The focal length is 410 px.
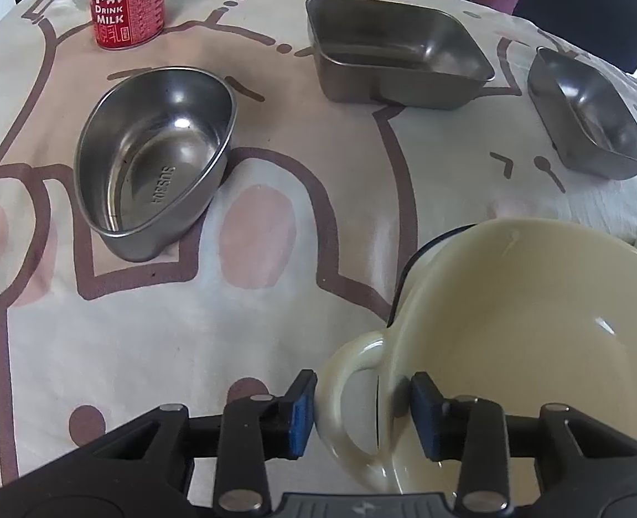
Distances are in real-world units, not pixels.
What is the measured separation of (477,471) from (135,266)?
0.649 ft

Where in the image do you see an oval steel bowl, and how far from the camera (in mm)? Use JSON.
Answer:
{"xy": [153, 156], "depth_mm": 239}

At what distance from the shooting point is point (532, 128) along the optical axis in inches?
12.82

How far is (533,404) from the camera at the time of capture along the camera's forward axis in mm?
169

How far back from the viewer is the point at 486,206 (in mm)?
268

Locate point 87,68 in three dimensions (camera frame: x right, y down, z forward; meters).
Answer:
(-0.195, -0.159, 0.279)

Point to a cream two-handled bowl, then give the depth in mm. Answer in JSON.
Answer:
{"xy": [557, 323], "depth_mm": 181}

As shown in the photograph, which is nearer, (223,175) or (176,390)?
(176,390)

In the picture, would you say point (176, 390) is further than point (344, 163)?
No

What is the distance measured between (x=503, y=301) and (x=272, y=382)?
117mm

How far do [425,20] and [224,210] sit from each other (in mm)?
252

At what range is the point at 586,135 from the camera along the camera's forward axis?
26.5 centimetres

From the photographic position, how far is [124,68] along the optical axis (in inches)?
11.14

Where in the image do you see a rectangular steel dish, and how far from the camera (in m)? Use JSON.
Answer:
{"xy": [396, 46], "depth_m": 0.337}

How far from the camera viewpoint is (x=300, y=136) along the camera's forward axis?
27.1 cm

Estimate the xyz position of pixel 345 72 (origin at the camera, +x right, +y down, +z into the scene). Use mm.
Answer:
(15, -125, 257)

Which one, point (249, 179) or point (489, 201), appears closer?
point (249, 179)

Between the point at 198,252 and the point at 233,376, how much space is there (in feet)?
0.229

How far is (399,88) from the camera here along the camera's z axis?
0.925ft

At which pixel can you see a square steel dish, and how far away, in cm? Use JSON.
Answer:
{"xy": [591, 113], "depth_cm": 35.5}

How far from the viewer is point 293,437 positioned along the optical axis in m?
0.095
